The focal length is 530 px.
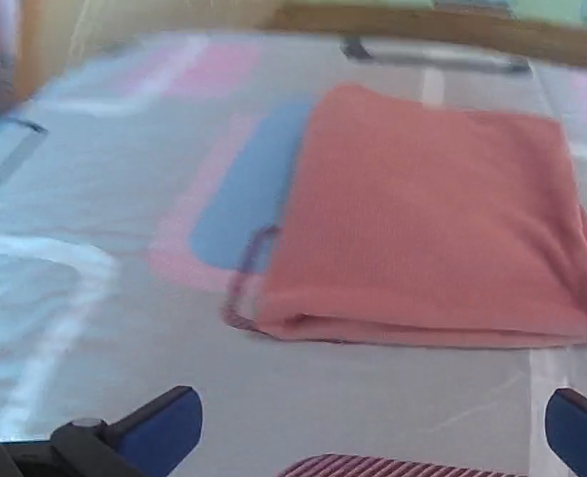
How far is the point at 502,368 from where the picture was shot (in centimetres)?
32.7

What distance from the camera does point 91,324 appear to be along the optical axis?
0.39m

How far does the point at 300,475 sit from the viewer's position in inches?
11.28

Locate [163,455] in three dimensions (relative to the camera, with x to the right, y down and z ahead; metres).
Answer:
(-0.032, 0.051, 0.116)

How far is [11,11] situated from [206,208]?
59.2 centimetres

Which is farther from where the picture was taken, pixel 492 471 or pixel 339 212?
pixel 339 212

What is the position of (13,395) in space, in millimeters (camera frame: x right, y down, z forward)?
(-212, 111, 342)

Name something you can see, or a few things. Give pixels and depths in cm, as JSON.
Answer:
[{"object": "bed", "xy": [31, 297], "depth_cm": 41.8}]

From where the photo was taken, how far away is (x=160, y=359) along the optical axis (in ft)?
1.19

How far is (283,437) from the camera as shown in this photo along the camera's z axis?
12.14 inches

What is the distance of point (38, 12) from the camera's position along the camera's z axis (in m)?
0.86

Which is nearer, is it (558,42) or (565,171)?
(565,171)

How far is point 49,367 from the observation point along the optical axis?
0.36 meters

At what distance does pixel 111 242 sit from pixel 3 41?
54.4 centimetres

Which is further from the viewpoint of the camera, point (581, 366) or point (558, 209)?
point (558, 209)

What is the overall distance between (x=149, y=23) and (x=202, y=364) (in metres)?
1.13

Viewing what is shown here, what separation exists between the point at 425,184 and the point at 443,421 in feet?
0.69

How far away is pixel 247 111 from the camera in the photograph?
0.64m
